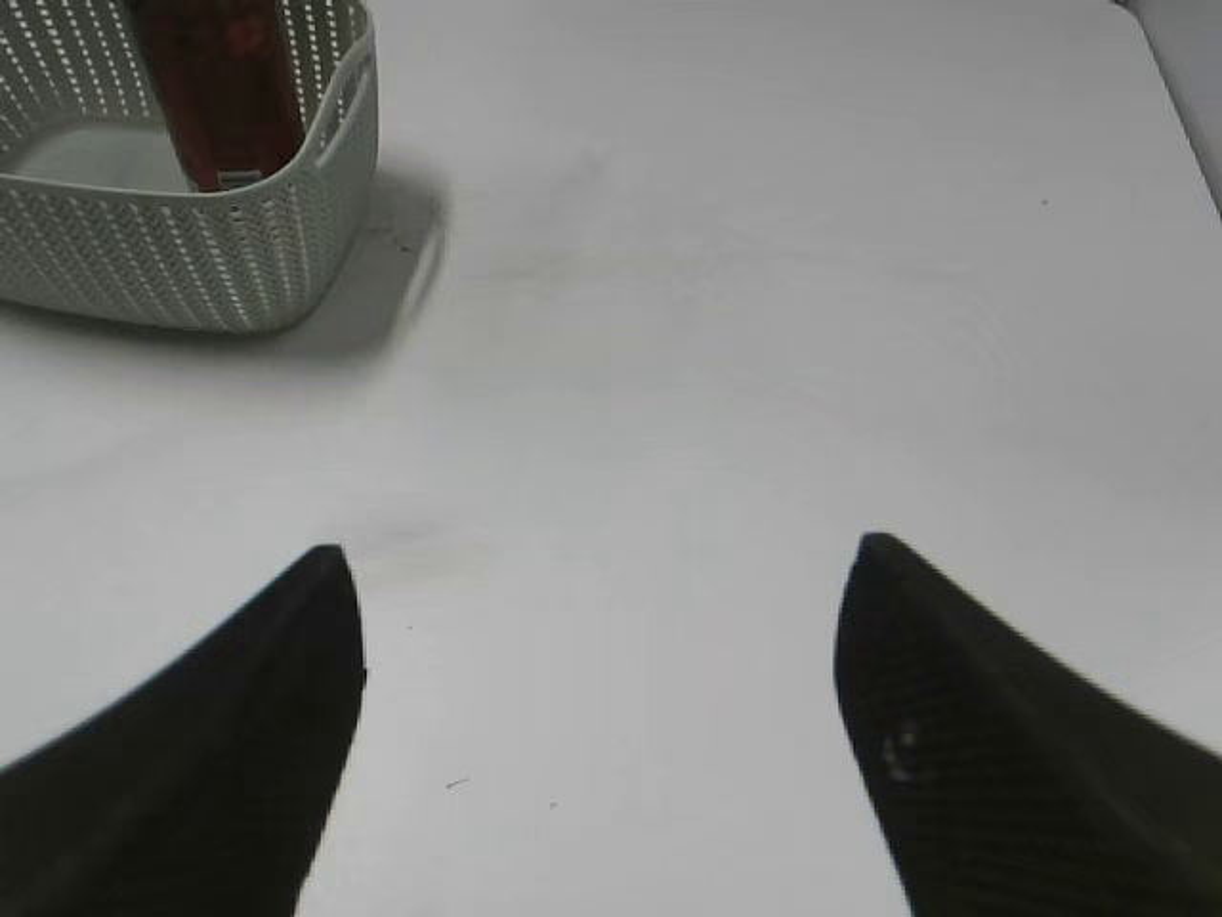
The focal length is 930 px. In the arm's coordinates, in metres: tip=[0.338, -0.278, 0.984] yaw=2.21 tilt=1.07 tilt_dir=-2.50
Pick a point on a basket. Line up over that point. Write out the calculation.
Basket: at (212, 247)
Where the gripper would land: (603, 911)
Error right in the picture ~ -0.140 m
Error up in the picture ~ 0.210 m
Picture right, in the arm's axes = (cos(yaw), sin(yaw)) = (cos(2.21), sin(2.21)) = (-0.597, 0.803)
Picture up, in the arm's axes = (-sin(yaw), cos(yaw)) = (-0.803, -0.597)
Move = error right * picture right + error up * picture up = -0.140 * (-0.597, 0.803) + 0.210 * (-0.803, -0.597) = (-0.085, -0.238) m
Goal = tip + move = (0.338, -0.278) + (-0.085, -0.238) = (0.253, -0.516) m
Length of the move = sqrt((-0.085)**2 + (-0.238)**2) = 0.253 m
Lined up to begin with (within 0.02 m)? 0.253 >= 0.02, so no
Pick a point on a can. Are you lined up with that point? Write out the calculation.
Can: at (224, 86)
Where the gripper would land: (603, 911)
Error right in the picture ~ -0.139 m
Error up in the picture ~ 0.265 m
Picture right, in the arm's axes = (cos(yaw), sin(yaw)) = (cos(2.21), sin(2.21)) = (-0.597, 0.803)
Picture up, in the arm's axes = (-sin(yaw), cos(yaw)) = (-0.803, -0.597)
Move = error right * picture right + error up * picture up = -0.139 * (-0.597, 0.803) + 0.265 * (-0.803, -0.597) = (-0.130, -0.270) m
Goal = tip + move = (0.338, -0.278) + (-0.130, -0.270) = (0.208, -0.548) m
Length of the move = sqrt((-0.130)**2 + (-0.270)**2) = 0.300 m
Lined up (within 0.02 m)? 0.300 >= 0.02, so no
